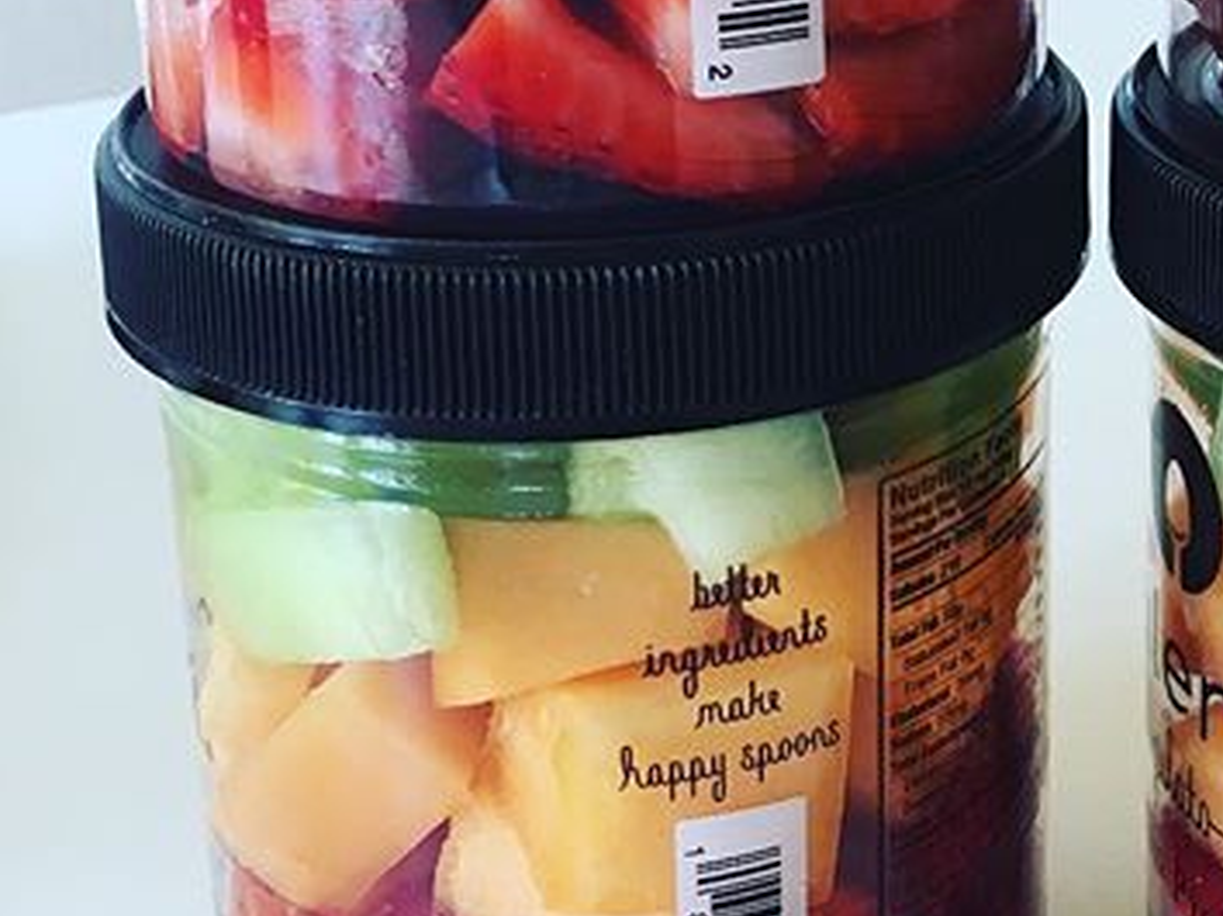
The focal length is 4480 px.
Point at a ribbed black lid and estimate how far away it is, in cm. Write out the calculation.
Location: (589, 298)
Endpoints: (112, 319), (1079, 271)
Span in pixels = √((1079 − 112)² + (319 − 271)²) = 968 px
Actual span ≈ 9.3 cm
Depth = focal length × actual span / span in pixels = 4480 × 9.3 / 968 = 43.0 cm
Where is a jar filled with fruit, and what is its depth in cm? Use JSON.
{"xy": [620, 699], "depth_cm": 43.4}
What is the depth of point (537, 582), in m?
0.434
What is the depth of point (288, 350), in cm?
43.2
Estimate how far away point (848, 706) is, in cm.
44.7
